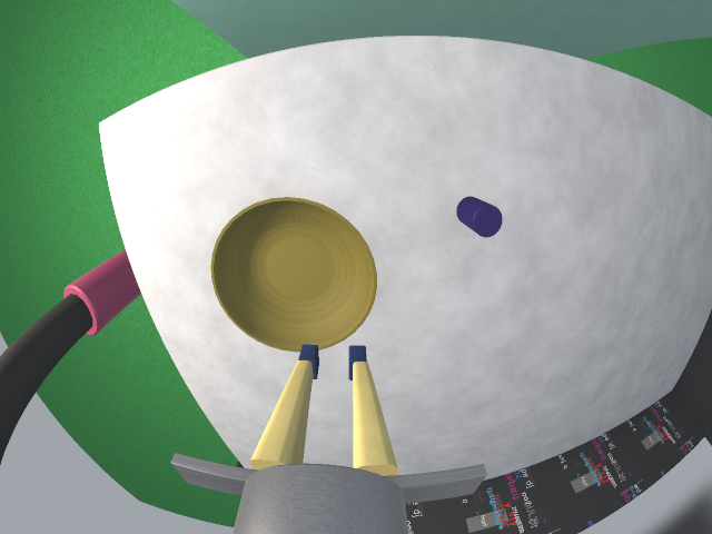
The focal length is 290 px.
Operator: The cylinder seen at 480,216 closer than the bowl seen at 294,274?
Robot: yes
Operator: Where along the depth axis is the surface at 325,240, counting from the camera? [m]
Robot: Roughly 0.284m.
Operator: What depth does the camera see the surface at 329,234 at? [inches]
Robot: The surface at 329,234 sits about 10.8in away.
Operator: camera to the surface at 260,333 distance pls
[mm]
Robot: Close to 291mm.
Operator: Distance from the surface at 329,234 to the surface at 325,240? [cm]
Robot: Best guess: 1.1cm.
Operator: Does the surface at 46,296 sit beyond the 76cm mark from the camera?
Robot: yes
